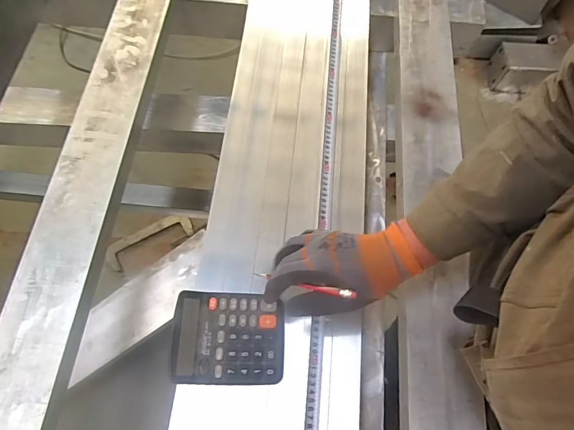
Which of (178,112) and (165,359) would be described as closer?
(178,112)

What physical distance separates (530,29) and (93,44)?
1807mm

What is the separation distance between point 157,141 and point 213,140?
0.130 m

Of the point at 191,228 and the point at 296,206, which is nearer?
the point at 296,206

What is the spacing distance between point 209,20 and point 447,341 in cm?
79.4

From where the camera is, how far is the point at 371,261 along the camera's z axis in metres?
0.444

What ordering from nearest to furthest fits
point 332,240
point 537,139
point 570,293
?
point 570,293 → point 537,139 → point 332,240

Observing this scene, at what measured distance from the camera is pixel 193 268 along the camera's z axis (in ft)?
3.914

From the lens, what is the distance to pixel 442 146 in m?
0.646

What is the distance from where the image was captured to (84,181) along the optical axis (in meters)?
0.606

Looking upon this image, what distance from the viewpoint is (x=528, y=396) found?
23.8cm

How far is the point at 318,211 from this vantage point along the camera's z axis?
0.609 meters

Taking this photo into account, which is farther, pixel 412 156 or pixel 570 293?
pixel 412 156

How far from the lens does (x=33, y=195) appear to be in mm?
961

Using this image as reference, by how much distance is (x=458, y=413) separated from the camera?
0.498 m

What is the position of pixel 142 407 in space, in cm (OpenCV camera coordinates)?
(-47.2, 62.7, 126.5)

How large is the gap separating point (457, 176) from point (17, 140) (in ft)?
3.109

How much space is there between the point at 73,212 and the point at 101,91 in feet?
0.740

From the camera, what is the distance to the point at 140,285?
3.789 feet

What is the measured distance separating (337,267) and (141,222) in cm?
108.7

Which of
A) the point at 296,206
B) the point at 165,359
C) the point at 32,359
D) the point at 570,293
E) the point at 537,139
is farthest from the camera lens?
the point at 165,359

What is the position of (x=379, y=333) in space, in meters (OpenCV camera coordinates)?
(0.160, 0.205, 0.670)

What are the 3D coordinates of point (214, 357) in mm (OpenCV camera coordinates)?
(-94, 186, 506)
